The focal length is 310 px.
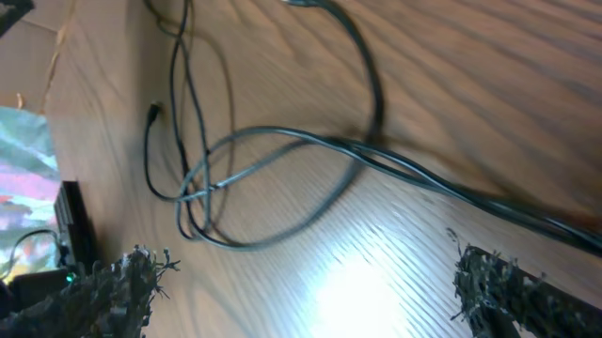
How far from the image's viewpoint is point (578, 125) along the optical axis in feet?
0.410

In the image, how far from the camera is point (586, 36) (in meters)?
0.126

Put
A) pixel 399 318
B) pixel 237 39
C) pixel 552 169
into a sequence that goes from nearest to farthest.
pixel 552 169 < pixel 399 318 < pixel 237 39

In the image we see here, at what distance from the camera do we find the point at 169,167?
13.04 inches

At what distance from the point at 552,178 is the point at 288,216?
15.0 centimetres

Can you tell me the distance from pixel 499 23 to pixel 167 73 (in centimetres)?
32.7

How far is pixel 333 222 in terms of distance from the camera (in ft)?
0.640

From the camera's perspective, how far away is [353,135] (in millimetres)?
192

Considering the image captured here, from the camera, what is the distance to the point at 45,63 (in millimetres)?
704

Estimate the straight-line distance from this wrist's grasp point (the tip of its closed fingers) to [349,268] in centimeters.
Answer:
9.9

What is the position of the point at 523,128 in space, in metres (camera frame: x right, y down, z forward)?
(0.102, -0.018, 0.137)

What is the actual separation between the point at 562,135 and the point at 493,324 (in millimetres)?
100

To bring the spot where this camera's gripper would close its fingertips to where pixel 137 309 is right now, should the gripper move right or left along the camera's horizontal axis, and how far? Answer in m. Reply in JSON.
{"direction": "left", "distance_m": 0.046}

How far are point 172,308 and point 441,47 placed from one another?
1.052 ft

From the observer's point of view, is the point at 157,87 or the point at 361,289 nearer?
the point at 361,289

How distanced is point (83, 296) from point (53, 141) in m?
0.771

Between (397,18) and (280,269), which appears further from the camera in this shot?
(280,269)

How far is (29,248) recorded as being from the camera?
0.978 meters

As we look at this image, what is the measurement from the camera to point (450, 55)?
15.9cm

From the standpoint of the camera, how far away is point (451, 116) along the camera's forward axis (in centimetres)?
15.6

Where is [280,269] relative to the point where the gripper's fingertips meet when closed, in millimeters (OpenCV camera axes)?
(-12, 39, 124)

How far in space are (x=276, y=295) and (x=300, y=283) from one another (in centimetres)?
2.6

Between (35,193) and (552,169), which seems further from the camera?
(35,193)

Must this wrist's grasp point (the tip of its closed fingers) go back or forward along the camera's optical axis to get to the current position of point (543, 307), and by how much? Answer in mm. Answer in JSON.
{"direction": "back", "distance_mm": 32}

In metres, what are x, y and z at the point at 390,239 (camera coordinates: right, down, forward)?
(0.052, 0.041, 0.171)

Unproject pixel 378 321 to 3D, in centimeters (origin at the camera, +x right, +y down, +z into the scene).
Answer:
(4.5, 8.7, 17.0)

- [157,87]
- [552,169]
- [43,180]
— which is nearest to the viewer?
[552,169]
